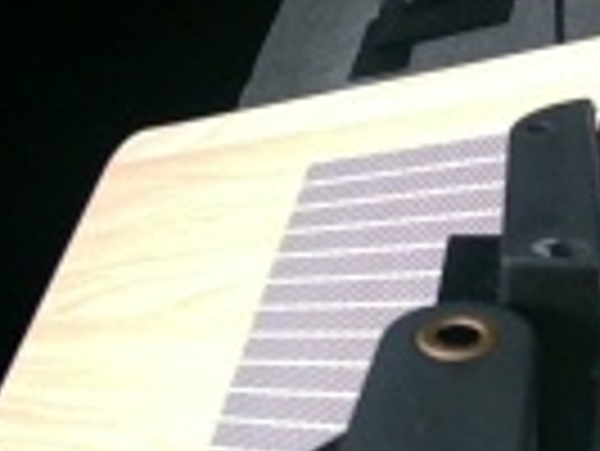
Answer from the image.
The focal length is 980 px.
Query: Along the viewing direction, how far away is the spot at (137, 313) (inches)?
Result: Approx. 21.5 inches.
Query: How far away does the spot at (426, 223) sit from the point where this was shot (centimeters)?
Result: Approx. 41.6 centimeters.
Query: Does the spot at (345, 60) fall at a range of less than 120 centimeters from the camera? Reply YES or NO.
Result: NO.
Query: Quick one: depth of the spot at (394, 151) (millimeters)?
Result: Approx. 454 millimeters.
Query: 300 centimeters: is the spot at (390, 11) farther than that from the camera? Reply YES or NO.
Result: NO.
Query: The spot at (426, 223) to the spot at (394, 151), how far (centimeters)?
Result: Approx. 5.1 centimeters.
